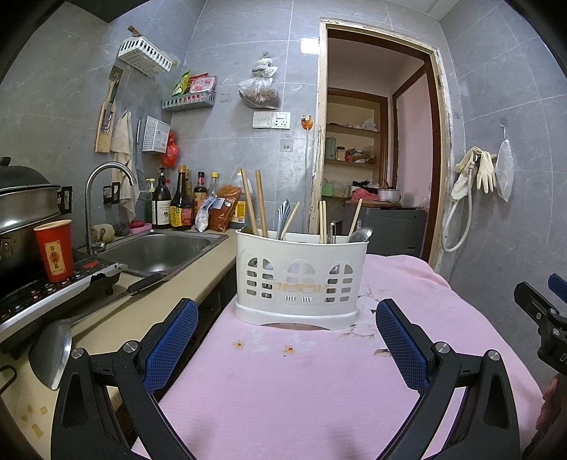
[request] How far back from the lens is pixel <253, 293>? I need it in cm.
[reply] 28.8
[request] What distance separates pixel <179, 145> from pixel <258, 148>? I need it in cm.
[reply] 41.6
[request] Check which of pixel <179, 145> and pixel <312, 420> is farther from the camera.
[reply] pixel <179, 145>
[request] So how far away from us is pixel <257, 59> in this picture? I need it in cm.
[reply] 80.8
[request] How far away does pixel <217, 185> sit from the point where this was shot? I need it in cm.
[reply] 95.3
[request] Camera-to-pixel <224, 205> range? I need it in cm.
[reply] 84.9
